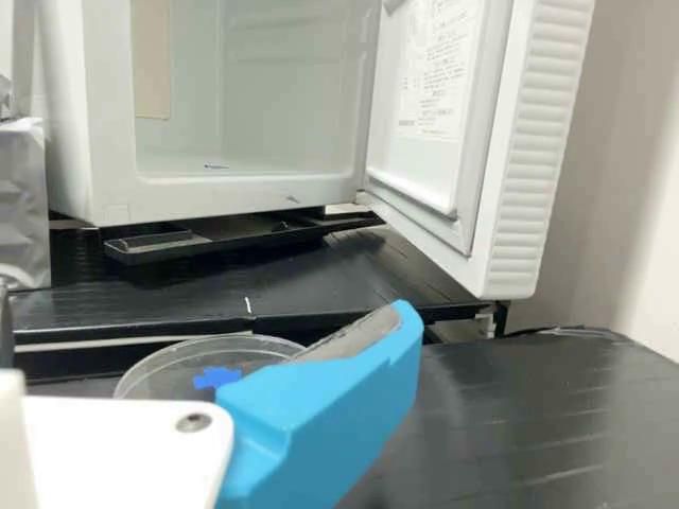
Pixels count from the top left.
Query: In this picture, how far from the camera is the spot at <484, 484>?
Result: 17.5 cm
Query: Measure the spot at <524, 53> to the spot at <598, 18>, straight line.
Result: 16.5 cm
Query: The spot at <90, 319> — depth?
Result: 29.9 cm
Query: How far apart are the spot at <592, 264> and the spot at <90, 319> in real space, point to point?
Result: 35.4 cm
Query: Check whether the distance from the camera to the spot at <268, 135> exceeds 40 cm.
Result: yes
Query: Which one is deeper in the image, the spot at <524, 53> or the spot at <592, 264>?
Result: the spot at <592, 264>
